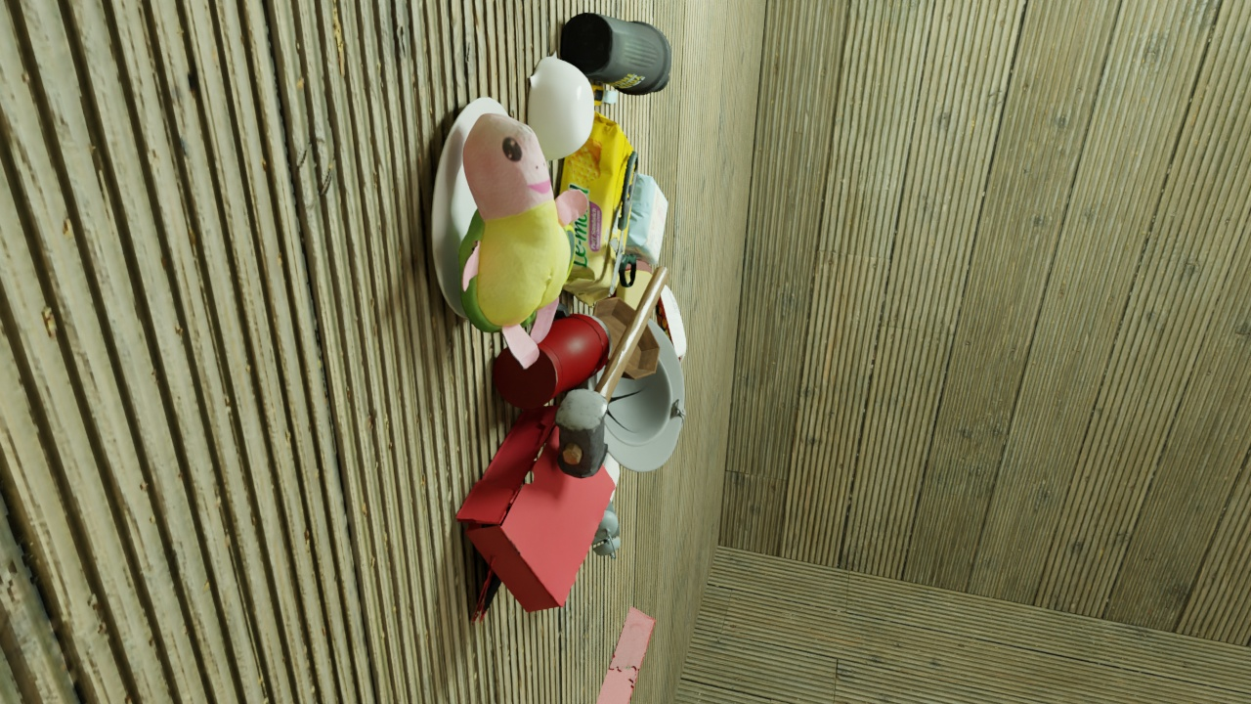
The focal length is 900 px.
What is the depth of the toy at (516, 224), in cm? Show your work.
Opposite edges: (529, 126), (521, 366)
True size across the line of sight ≈ 22.2 cm
Apparent size = √((529 − 521)² + (366 − 126)²) = 240 px
Distance from the camera = focal length × true size / apparent size = 900 × 22.2 / 240 = 83.2 cm
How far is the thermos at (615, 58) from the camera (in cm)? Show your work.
Opposite edges: (559, 43), (672, 64)
True size across the line of sight ≈ 14.4 cm
Apparent size = √((672 − 559)² + (64 − 43)²) = 115 px
Distance from the camera = focal length × true size / apparent size = 900 × 14.4 / 115 = 112.7 cm
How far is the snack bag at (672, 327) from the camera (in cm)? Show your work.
Opposite edges: (664, 286), (681, 360)
True size across the line of sight ≈ 12.4 cm
Apparent size = √((681 − 664)² + (360 − 286)²) = 76 px
Distance from the camera = focal length × true size / apparent size = 900 × 12.4 / 76 = 146.8 cm
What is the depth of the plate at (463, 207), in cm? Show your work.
Opposite edges: (488, 97), (446, 302)
True size across the line of sight ≈ 20.0 cm
Apparent size = √((488 − 446)² + (302 − 97)²) = 209 px
Distance from the camera = focal length × true size / apparent size = 900 × 20.0 / 209 = 86.1 cm
